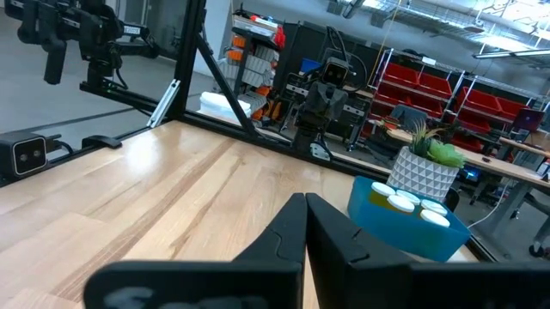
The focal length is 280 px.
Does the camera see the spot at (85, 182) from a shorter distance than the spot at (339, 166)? Yes
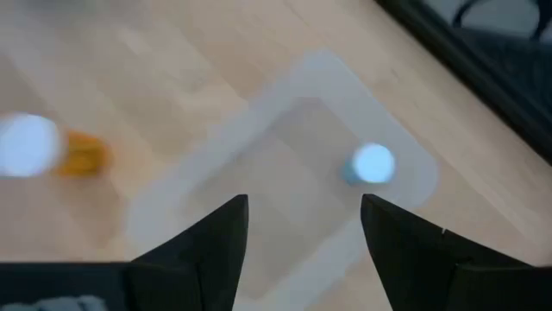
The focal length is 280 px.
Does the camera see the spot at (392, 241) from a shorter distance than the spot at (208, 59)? Yes
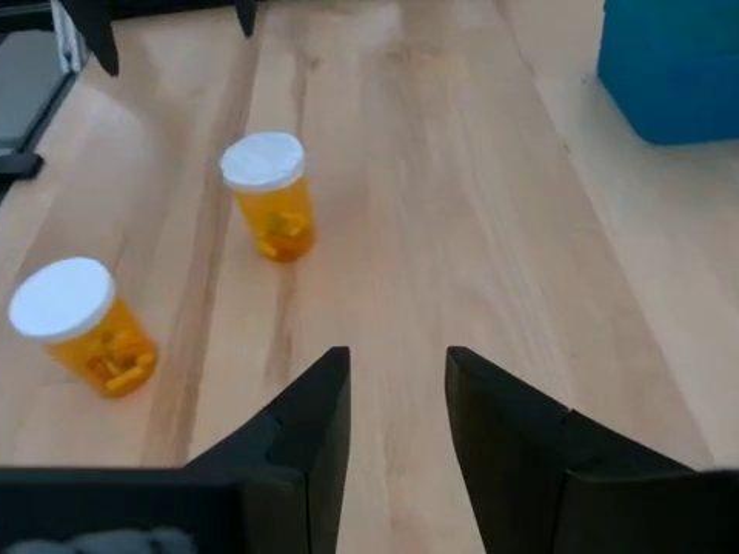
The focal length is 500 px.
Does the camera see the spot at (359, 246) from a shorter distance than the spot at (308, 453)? No
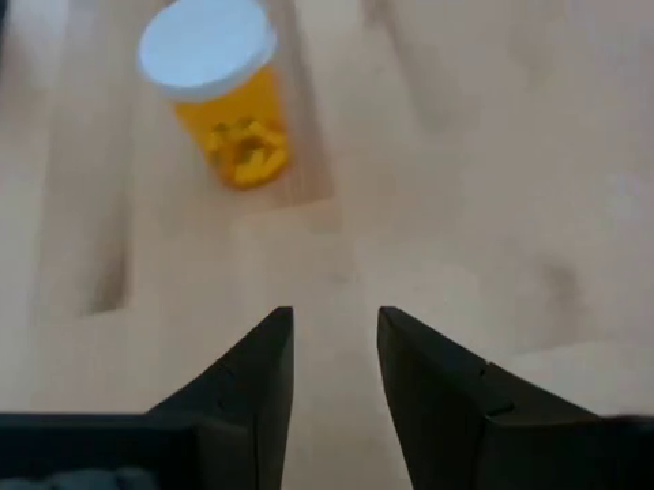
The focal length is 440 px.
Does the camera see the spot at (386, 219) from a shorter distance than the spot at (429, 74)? Yes
